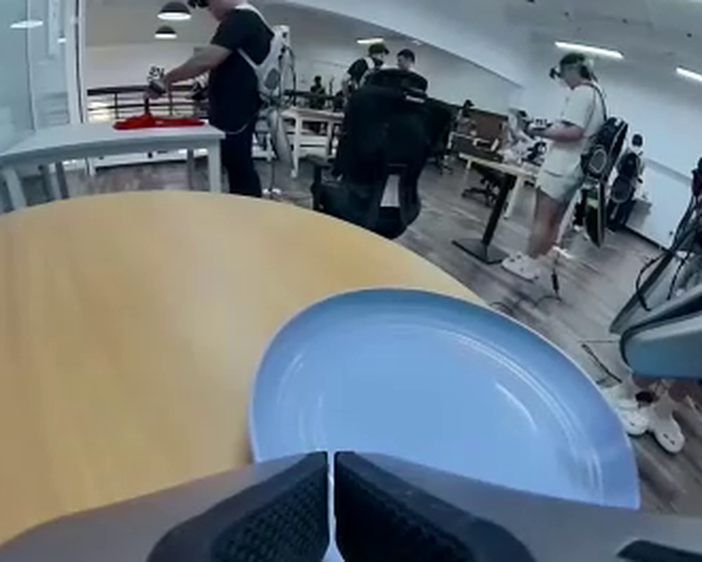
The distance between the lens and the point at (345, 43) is 492 centimetres.
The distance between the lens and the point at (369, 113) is 138 centimetres.
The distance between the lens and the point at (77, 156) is 108 centimetres.
